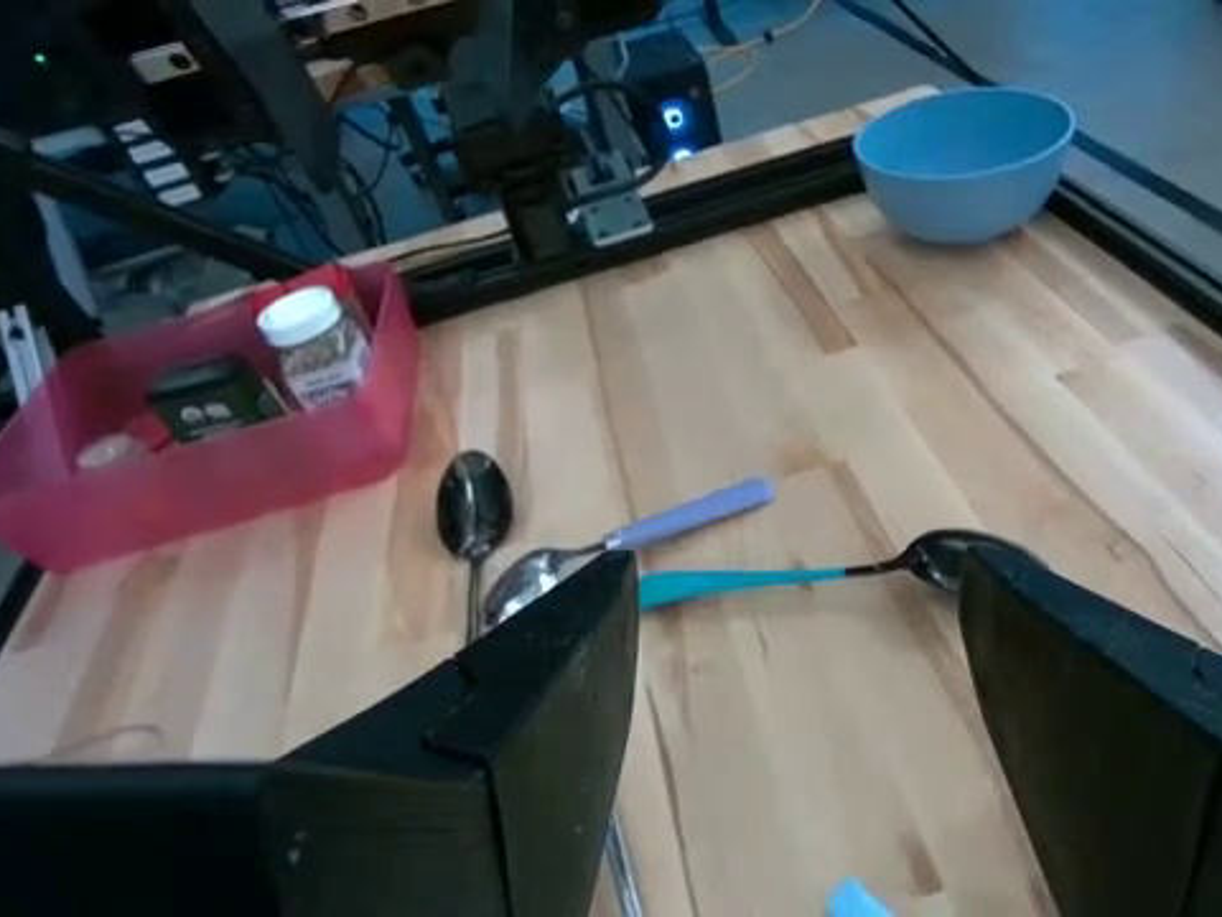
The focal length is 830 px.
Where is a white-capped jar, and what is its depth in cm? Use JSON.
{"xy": [306, 345], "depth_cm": 48.2}
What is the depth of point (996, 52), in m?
3.30
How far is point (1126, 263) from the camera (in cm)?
54.0
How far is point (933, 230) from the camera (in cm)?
57.5
